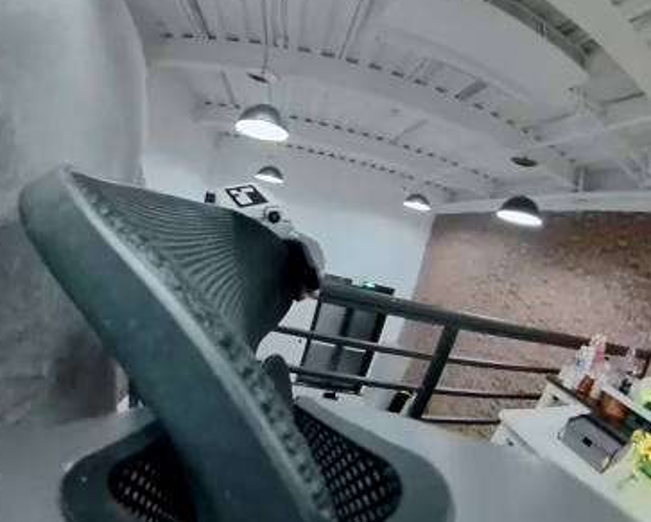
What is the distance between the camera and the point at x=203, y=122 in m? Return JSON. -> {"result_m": 4.16}
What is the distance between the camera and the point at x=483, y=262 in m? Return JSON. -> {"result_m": 5.09}
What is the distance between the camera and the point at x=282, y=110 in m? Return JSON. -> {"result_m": 4.09}
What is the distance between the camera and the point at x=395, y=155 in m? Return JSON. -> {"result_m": 4.74}
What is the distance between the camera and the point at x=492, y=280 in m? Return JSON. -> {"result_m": 4.77}
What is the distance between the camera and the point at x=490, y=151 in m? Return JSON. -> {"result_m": 3.86}
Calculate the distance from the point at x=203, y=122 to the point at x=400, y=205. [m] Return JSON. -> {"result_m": 4.85}
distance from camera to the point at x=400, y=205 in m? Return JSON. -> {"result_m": 6.74}
